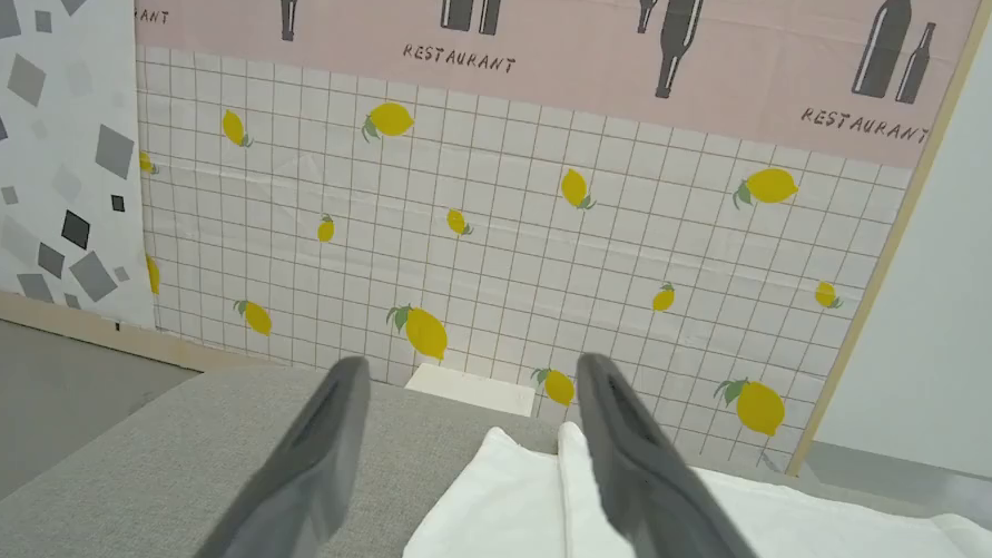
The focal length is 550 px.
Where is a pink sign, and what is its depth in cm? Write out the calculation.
Location: (787, 49)
Endpoints: (268, 60), (958, 60)
Size in pixels = 958 - 268 = 690 px
True size ≈ 101.5 cm
Depth = focal length * true size / size in pixels = 550 * 101.5 / 690 = 80.9 cm
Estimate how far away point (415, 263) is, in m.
0.980
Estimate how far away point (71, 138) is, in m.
1.034
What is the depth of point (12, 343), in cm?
122.4
